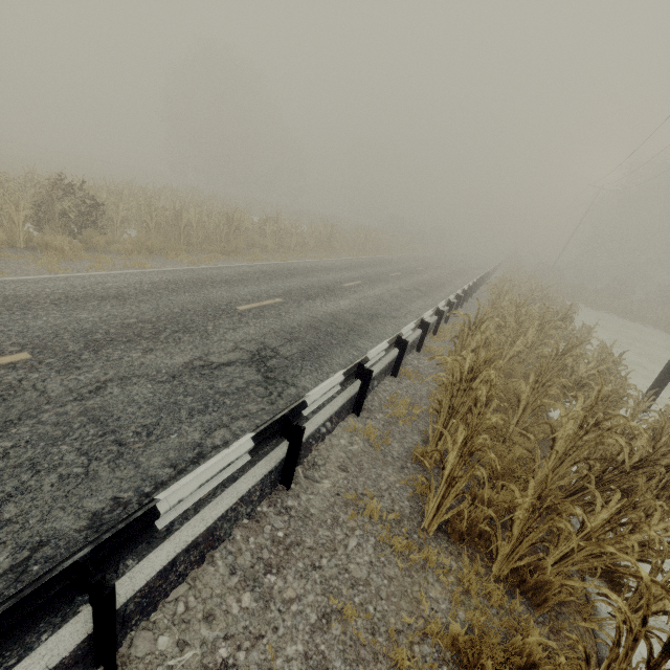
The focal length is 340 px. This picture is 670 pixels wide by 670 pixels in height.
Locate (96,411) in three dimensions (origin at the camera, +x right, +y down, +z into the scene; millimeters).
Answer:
(-2849, 921, 4008)

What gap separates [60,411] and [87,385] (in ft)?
1.84

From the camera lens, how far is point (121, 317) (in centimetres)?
633

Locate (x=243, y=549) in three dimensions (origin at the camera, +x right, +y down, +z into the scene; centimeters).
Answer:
(-86, 202, 316)

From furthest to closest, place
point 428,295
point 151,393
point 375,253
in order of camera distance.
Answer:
point 375,253
point 428,295
point 151,393

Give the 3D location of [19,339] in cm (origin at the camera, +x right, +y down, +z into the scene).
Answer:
(-464, 7, 493)

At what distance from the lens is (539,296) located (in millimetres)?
18047

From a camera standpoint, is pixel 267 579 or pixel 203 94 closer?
pixel 267 579

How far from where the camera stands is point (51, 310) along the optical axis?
5.98 metres

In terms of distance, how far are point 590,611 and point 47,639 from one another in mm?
4810

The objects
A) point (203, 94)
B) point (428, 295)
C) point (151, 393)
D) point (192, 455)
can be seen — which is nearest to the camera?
point (192, 455)

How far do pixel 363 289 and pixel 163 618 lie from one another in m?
11.9

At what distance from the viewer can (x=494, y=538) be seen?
11.6ft

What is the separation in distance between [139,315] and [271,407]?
361 cm

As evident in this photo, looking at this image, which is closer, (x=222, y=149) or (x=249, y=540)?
(x=249, y=540)

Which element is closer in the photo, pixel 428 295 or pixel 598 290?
pixel 428 295

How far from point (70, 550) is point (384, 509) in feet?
9.99

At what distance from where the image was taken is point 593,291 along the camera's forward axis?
104 ft

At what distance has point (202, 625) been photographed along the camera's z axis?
2568 mm

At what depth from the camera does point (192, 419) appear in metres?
4.33

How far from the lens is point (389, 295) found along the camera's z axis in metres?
13.6
